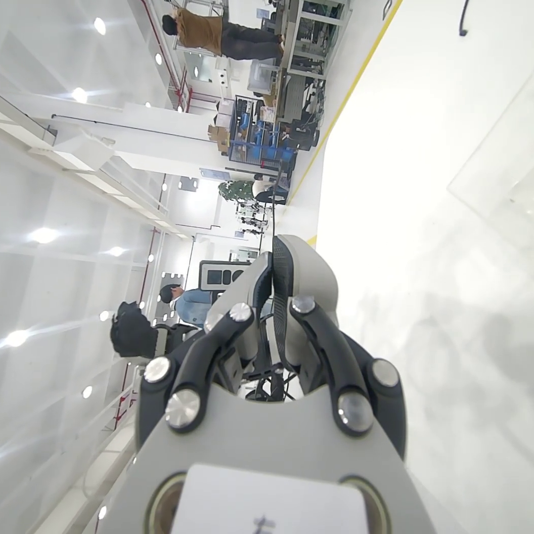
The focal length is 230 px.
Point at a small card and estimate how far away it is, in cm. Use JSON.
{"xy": [221, 499], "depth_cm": 4.4}
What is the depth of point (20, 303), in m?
3.401
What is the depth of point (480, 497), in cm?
14.1
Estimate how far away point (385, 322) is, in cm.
26.1
